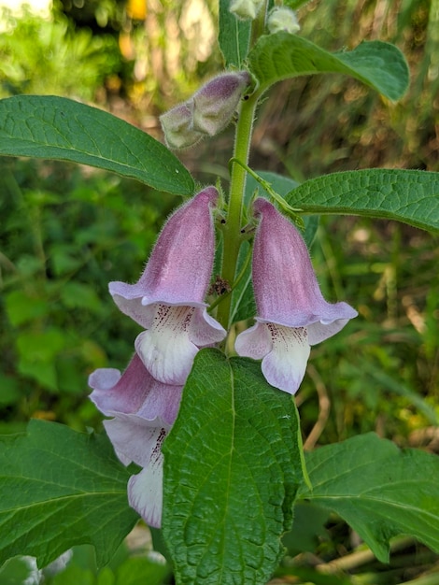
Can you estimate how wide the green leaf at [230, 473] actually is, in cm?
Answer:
Maybe 2.1cm.
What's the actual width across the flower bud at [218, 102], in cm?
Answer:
roughly 0.7cm
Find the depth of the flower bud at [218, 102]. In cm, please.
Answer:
Roughly 16.3cm from the viewpoint.
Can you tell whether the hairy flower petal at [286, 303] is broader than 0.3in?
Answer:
Yes
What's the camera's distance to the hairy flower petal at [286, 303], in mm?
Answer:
164mm or so.
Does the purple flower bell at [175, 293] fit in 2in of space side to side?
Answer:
Yes
